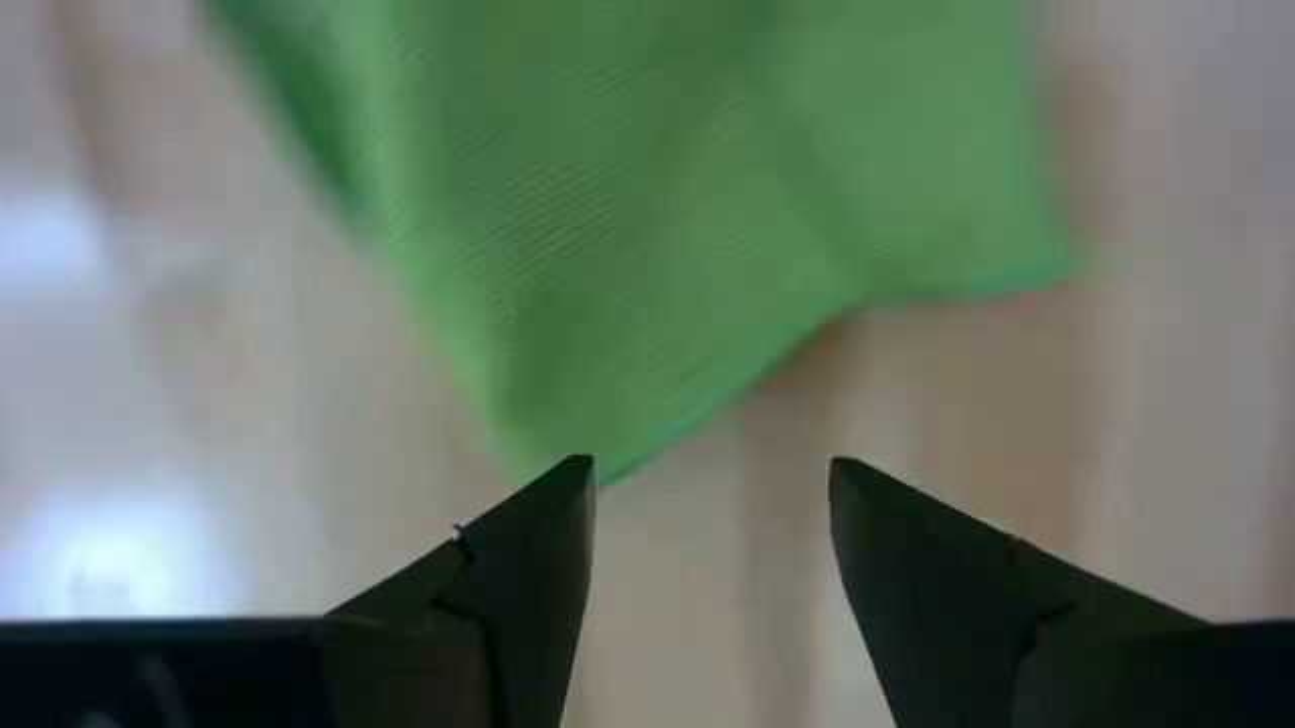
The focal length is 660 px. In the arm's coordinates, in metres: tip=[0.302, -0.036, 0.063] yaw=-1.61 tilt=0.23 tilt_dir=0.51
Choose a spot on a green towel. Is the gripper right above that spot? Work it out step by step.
Green towel: at (644, 178)
Spot straight below the gripper: (720, 423)
Gap right in the picture ≈ -0.016 m
Gap up in the picture ≈ 0.054 m
Picture right, in the arm's axes = (cos(yaw), sin(yaw)) = (cos(-1.61), sin(-1.61)) = (-0.039, -0.999)
Picture up, in the arm's axes = (-sin(yaw), cos(yaw)) = (0.999, -0.039)
Move = gap right * picture right + gap up * picture up = -0.016 * (-0.039, -0.999) + 0.054 * (0.999, -0.039) = (0.055, 0.014) m
New position = tip + move = (0.302, -0.036) + (0.055, 0.014) = (0.357, -0.022) m
Length of the move = sqrt(0.055^2 + 0.014^2) = 0.057 m
Lined up (within 0.02 m)? 0.057 >= 0.02, so no
